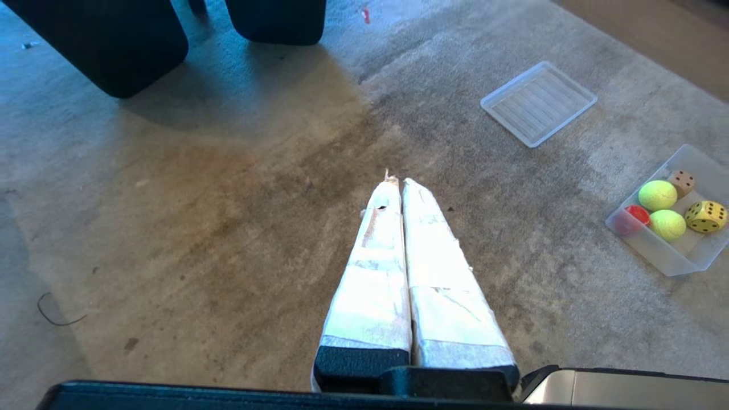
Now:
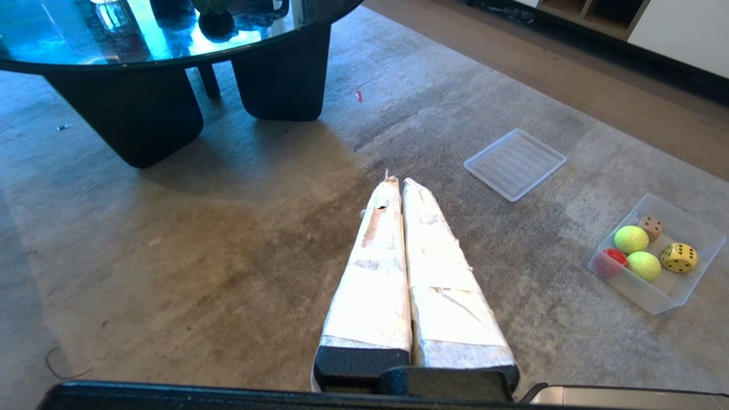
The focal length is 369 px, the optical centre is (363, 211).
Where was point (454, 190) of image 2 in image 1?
[468, 132]
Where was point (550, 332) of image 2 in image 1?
[558, 291]
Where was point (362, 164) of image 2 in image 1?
[367, 99]
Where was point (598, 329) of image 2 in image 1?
[608, 290]
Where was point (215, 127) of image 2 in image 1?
[202, 50]
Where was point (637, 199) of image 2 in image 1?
[669, 148]
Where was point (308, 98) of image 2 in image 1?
[307, 18]
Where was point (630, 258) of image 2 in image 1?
[653, 217]
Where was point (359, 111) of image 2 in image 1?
[366, 34]
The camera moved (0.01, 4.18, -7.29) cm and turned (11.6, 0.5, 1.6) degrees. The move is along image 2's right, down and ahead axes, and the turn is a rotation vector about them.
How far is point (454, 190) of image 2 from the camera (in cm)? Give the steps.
Same point in image 1: (468, 132)
Lens distortion: small
Without the rotation = (468, 132) rotated by (-11.6, -0.5, -1.6) degrees = (461, 205)
Parallax in y = 205 - 190 = 15 px
Pixels from centre = 205 - 211 = -6 px
Depth = (focal length · move down - pixels from centre · move ahead) / parallax = (369 · 4.18 - (-6) · (-7.29)) / 15 = (1542.42 - 43.74) / 15 = 1498.68 / 15 = 99.9 cm
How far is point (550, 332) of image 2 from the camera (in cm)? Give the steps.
Same point in image 1: (558, 291)
Lens distortion: small
Without the rotation = (558, 291) rotated by (-11.6, -0.5, -1.6) degrees = (570, 367)
Parallax in y = 367 - 332 = 35 px
Pixels from centre = 367 - 211 = 156 px
Depth = (focal length · move down - pixels from centre · move ahead) / parallax = (369 · 4.18 - 156 · (-7.29)) / 35 = (1542.42 - (-1137.24)) / 35 = 2679.66 / 35 = 76.6 cm
